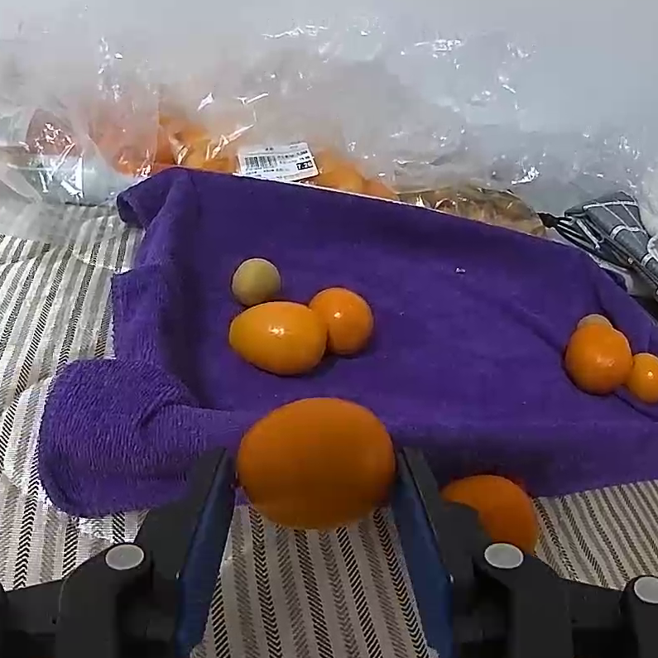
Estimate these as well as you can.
If I'm looking through this camera, how far away is the purple towel?
=> 320 mm
For the smooth oval orange fruit at pixel (318, 459), is its width over 69 mm?
=> nope
Which is nearer to the camera, would you say: the larger orange at pixel (598, 355) or the white barcode label at pixel (276, 160)?
=> the larger orange
What's the 3D distance the white barcode label at pixel (276, 160) to the larger orange at pixel (598, 355)?
=> 264 mm
